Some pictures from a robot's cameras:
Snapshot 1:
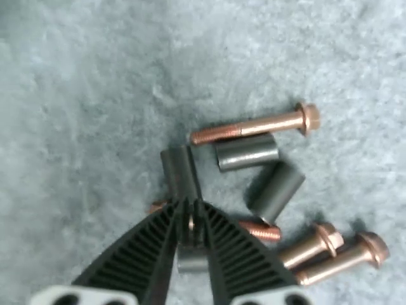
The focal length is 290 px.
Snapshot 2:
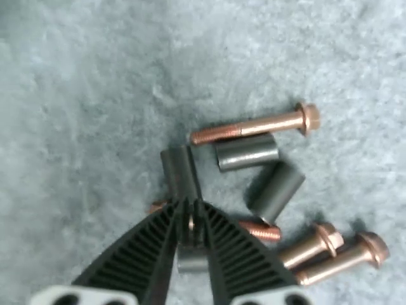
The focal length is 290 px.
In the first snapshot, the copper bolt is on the right.
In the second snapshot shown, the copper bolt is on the right.
